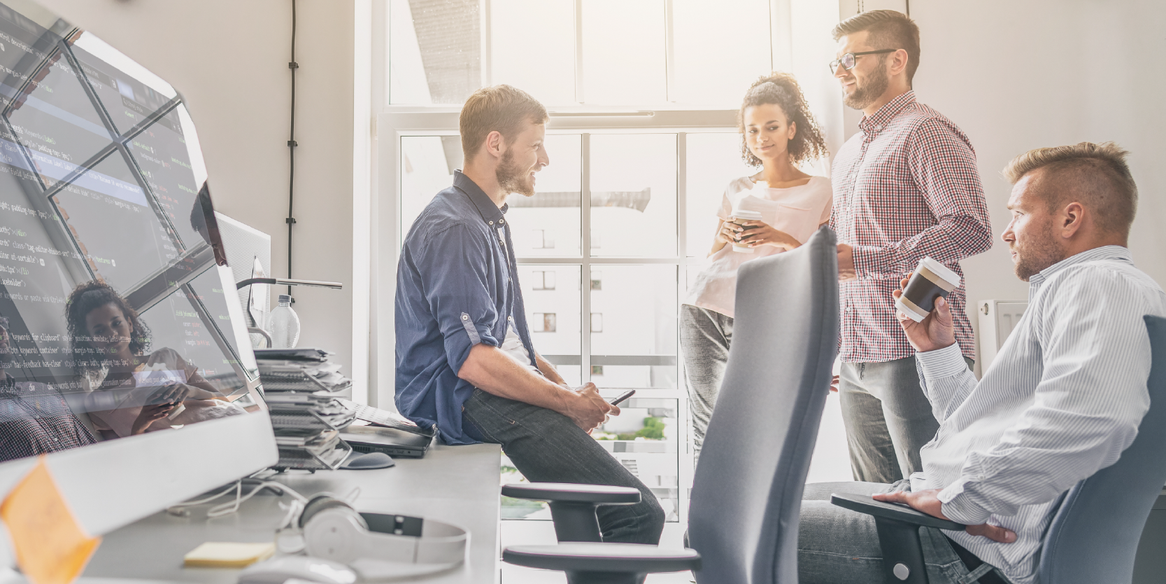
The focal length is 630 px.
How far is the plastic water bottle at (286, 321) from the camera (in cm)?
146.0
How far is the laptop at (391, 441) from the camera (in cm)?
115.7
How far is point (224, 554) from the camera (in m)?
0.49
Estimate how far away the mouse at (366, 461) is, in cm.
101.8
